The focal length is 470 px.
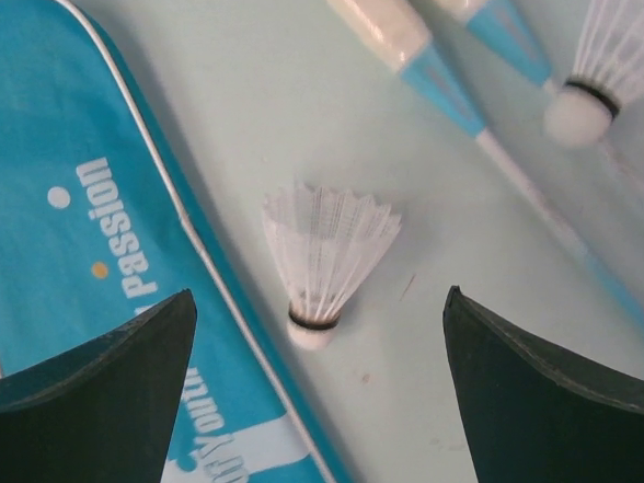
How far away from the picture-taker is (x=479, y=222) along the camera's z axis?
24.6 centimetres

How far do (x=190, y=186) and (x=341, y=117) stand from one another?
0.274 feet

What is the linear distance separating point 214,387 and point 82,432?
174 mm

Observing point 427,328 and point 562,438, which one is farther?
point 427,328

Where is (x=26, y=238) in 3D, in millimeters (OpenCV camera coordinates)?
(-143, -2, 227)

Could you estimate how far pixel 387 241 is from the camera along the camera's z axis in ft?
0.797

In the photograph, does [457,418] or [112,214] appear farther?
[457,418]

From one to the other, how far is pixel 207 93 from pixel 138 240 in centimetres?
8.0

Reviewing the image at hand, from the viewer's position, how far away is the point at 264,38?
0.755 ft

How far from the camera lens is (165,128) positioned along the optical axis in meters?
0.238

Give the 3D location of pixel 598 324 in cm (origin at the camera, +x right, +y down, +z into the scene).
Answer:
(15.2, 4.6, 25.7)

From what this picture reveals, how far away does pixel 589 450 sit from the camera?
69 mm

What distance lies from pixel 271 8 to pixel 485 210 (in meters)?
0.147

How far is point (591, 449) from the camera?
6.8 cm

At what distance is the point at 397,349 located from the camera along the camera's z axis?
10.22 inches

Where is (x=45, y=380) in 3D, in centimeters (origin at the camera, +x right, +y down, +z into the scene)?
(-4.8, 2.4, 8.1)

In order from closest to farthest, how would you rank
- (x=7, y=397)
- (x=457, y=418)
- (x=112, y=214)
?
(x=7, y=397) < (x=112, y=214) < (x=457, y=418)

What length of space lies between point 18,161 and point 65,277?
2.31 inches

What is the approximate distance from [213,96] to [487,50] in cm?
13.6

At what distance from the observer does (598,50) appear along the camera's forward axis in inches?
7.72

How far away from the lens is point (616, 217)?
0.806 ft

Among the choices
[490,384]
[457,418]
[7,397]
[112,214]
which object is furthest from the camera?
[457,418]

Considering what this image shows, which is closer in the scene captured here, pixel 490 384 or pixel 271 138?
pixel 490 384
